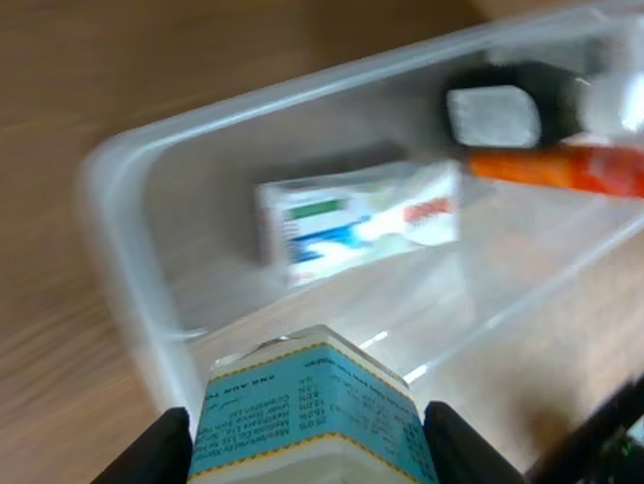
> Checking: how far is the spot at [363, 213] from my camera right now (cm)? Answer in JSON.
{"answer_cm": 27.3}
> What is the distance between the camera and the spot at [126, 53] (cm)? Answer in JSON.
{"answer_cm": 23.4}
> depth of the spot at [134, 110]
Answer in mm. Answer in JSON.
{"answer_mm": 240}
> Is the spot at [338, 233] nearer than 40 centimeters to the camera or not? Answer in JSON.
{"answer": true}
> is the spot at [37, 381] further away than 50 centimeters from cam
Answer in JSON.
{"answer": false}
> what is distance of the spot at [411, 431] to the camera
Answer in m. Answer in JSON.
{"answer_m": 0.087}
